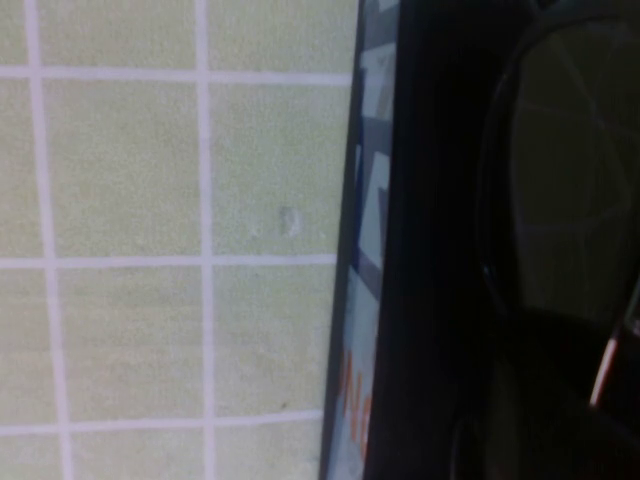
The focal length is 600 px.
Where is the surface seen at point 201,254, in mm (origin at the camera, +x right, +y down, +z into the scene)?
(-33, 0, 173)

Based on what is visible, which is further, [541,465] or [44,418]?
[44,418]

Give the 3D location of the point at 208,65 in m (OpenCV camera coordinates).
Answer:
(-0.029, -0.050, 0.162)

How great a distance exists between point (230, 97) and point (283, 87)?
0.015 m

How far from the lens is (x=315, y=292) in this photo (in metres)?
0.178

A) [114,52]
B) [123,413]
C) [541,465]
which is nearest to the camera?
[541,465]

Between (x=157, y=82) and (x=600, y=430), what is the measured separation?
0.133m

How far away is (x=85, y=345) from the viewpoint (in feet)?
0.574

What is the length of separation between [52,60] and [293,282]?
0.284 ft

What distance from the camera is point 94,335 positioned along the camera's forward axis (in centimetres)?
17.4

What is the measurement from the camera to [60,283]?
171mm

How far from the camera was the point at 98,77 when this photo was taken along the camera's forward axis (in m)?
0.159

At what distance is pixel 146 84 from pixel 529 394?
0.405 ft

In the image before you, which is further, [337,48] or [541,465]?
[337,48]

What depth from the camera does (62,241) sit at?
6.62 inches

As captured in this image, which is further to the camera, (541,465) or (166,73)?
(166,73)

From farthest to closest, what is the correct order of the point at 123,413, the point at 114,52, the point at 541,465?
the point at 123,413, the point at 114,52, the point at 541,465

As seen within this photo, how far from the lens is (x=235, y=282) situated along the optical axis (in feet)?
0.579

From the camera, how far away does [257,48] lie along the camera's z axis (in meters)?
0.163

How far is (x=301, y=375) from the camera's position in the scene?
0.184m

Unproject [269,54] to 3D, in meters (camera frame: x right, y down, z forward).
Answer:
(-0.013, -0.053, 0.163)

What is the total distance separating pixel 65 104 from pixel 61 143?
10 mm
